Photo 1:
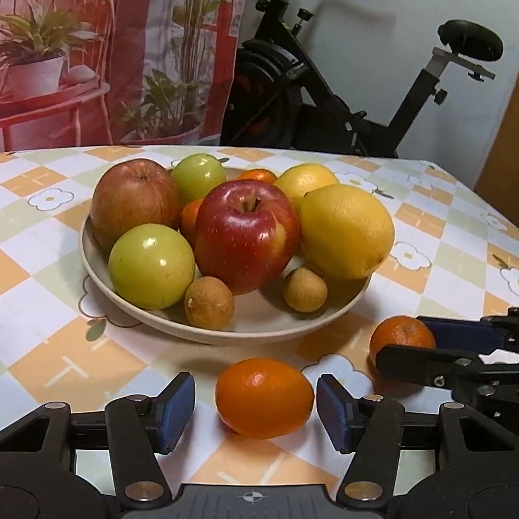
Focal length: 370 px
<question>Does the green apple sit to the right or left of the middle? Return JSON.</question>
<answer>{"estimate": "left"}</answer>
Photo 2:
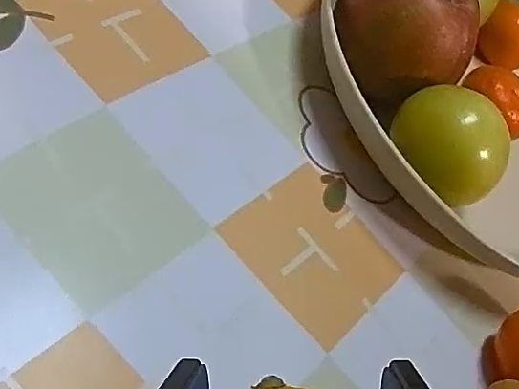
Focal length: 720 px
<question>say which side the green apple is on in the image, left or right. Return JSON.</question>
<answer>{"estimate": "right"}</answer>
